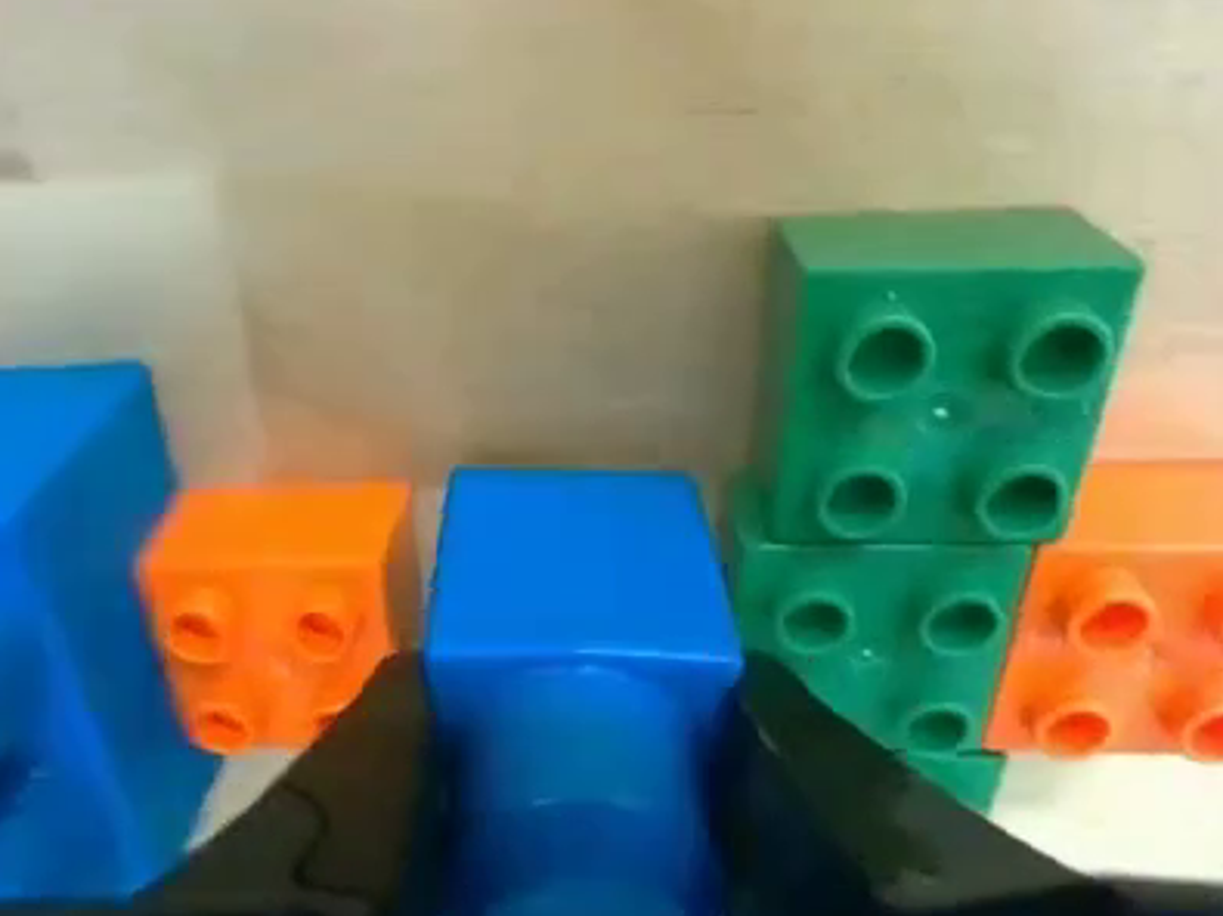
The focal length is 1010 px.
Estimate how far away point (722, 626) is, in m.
0.097
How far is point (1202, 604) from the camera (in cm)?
11.3
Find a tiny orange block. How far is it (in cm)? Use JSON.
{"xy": [1181, 586], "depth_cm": 11.2}
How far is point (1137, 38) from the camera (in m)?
0.105
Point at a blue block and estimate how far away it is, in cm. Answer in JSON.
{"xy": [580, 629], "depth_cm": 9.6}
